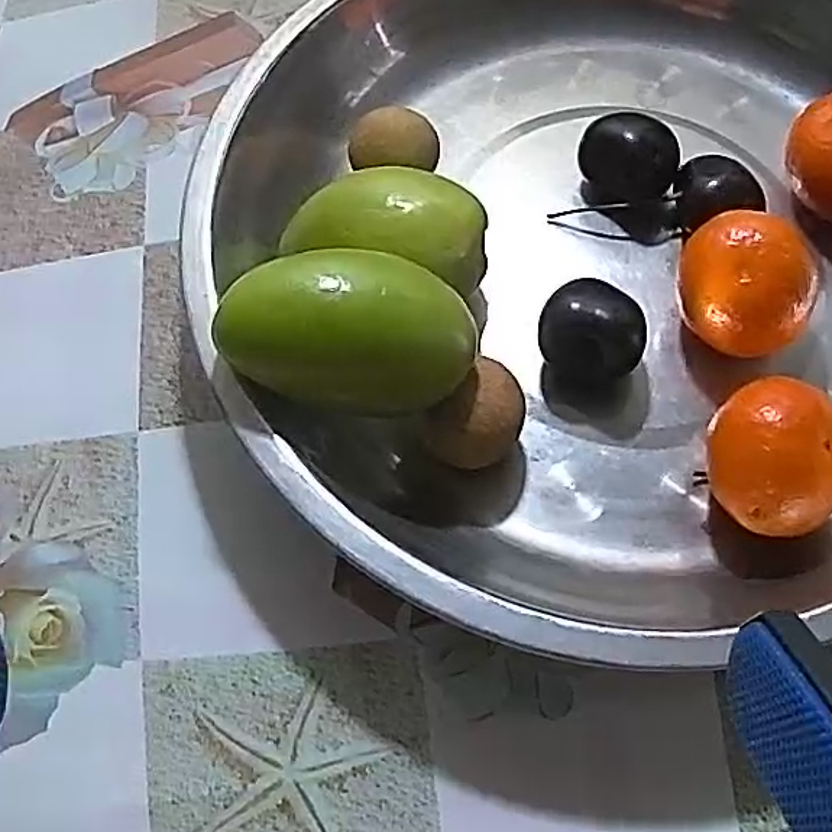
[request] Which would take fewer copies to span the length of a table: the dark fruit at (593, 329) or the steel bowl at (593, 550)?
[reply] the steel bowl
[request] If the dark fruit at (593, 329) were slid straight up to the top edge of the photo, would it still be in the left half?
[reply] no
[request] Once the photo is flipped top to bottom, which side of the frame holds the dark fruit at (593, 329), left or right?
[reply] right
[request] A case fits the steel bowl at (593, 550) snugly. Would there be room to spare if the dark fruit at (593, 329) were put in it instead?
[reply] yes
